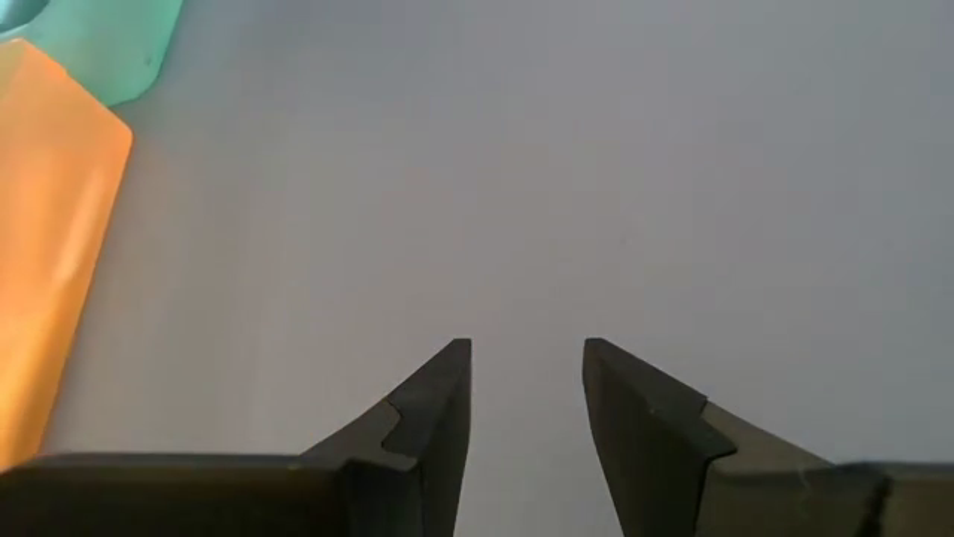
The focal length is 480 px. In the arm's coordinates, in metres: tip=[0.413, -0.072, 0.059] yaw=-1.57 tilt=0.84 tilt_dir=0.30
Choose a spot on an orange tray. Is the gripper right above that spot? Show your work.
Orange tray: pixel (64, 136)
Where the gripper would land: (570, 404)
Error right in the picture ≈ -0.264 m
Error up in the picture ≈ 0.153 m
Picture right, in the arm's axes = (cos(yaw), sin(yaw)) = (cos(-1.57), sin(-1.57)) = (0.001, -1.000)
Picture up, in the arm's axes = (-sin(yaw), cos(yaw)) = (1.000, 0.001)
Move = error right * picture right + error up * picture up = -0.264 * (0.001, -1.000) + 0.153 * (1.000, 0.001) = (0.153, 0.264) m
Goal = tip + move = (0.413, -0.072) + (0.153, 0.264) = (0.566, 0.192) m
Distance to move = sqrt(0.153^2 + 0.264^2) = 0.305 m
Lined up (within 0.02 m)? 0.305 >= 0.02, so no
